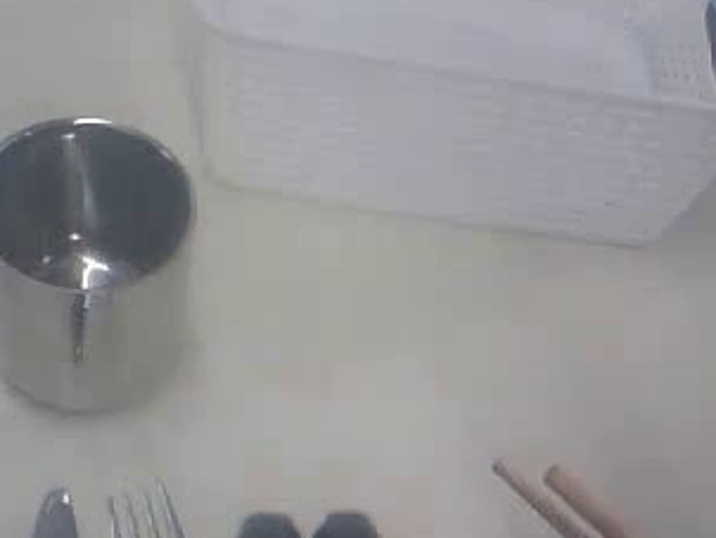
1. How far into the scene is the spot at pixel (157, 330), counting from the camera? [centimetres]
About 36.5cm from the camera.
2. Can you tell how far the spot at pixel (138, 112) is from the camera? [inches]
I'd say 18.8in.
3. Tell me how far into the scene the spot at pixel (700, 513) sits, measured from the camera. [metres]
Roughly 0.414m.
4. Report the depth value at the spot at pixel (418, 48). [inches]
It's 20.9in away.
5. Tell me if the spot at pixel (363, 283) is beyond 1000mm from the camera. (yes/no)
No.
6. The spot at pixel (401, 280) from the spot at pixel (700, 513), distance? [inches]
Approximately 5.4in.
